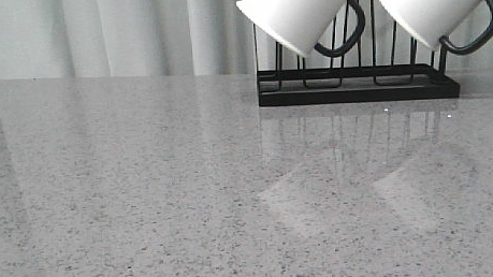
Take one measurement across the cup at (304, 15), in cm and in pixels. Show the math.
Physical span ≈ 12.3 cm
Edges: (246, 15), (363, 15)
Span in pixels = 363 - 246 = 117 px
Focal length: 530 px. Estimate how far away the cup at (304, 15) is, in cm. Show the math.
Depth = focal length · physical span / span in pixels = 530 · 12.3 / 117 = 55.7 cm
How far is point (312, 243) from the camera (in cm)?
30.8
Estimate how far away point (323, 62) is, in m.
0.713
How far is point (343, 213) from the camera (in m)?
0.343
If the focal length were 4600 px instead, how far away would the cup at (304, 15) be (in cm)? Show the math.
Depth = focal length · physical span / span in pixels = 4600 · 12.3 / 117 = 483.6 cm
